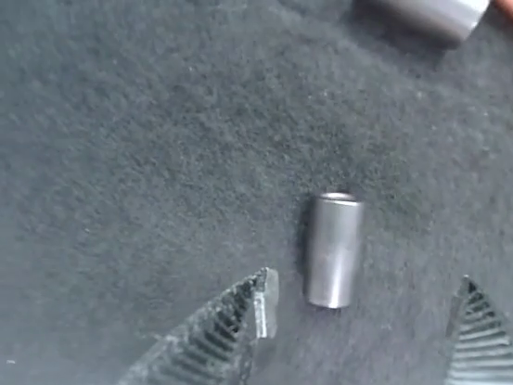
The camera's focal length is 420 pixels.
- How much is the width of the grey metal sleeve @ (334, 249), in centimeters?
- 1.9 cm.
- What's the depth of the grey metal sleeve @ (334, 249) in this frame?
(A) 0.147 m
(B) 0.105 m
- A
